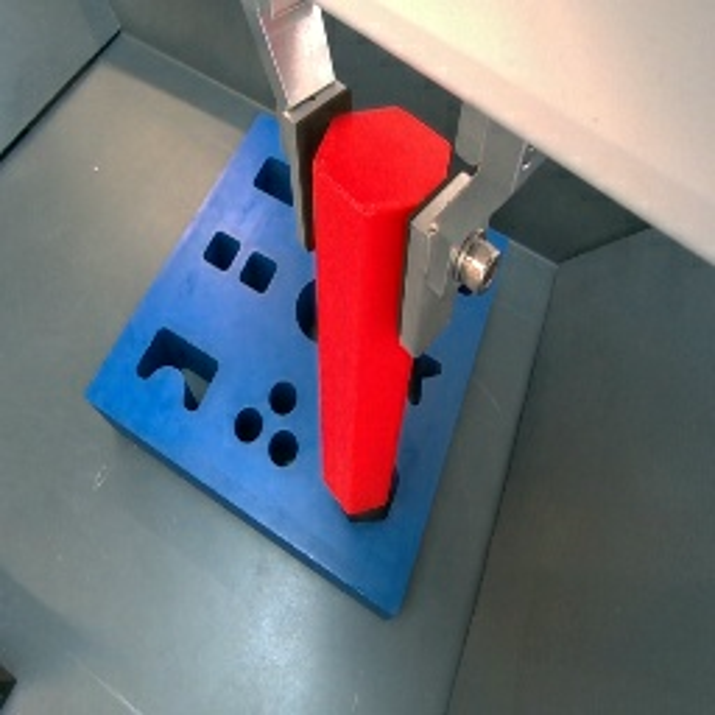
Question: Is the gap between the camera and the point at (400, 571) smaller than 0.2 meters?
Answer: No

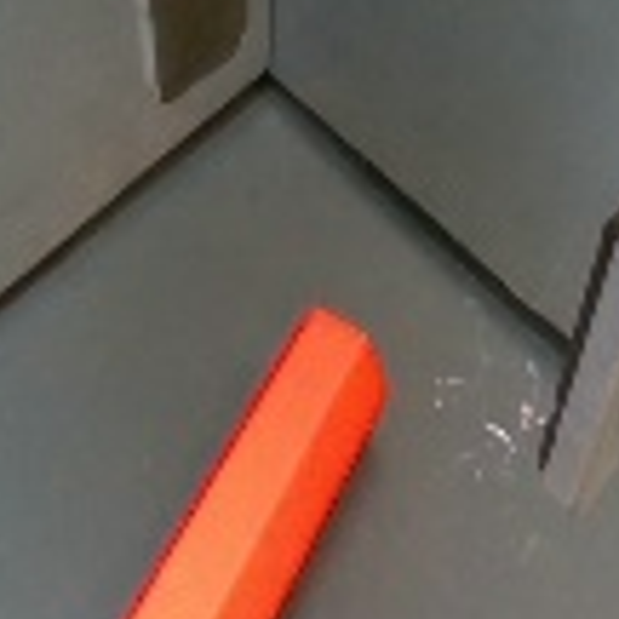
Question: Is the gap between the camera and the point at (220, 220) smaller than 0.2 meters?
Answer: No

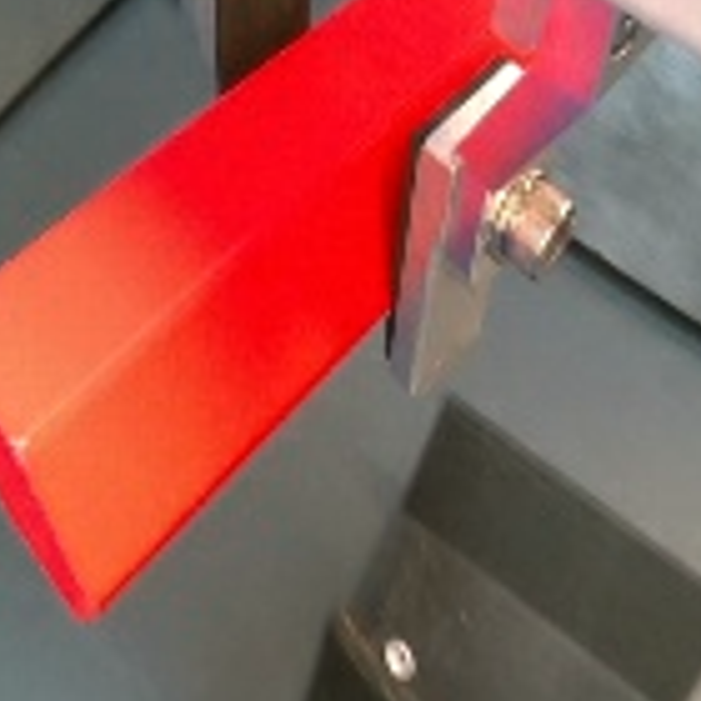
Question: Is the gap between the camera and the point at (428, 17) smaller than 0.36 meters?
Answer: Yes

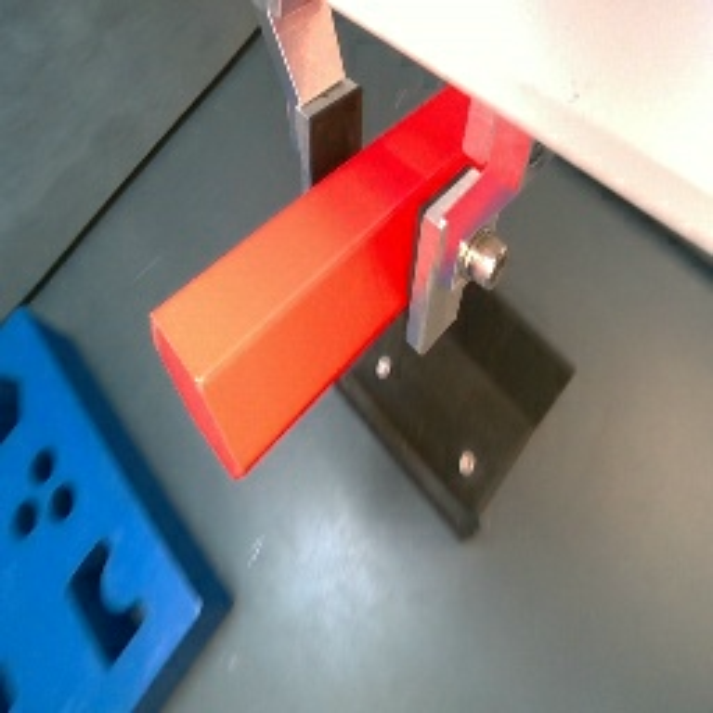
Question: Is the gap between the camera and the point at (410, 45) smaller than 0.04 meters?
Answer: No

